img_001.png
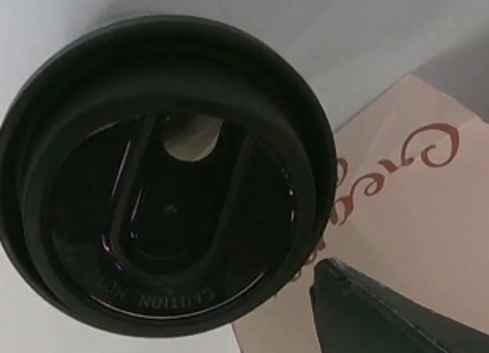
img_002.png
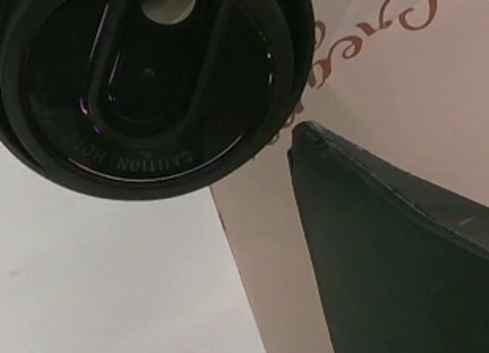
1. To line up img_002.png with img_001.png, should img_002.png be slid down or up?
Down.
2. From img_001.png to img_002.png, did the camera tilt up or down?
Down.
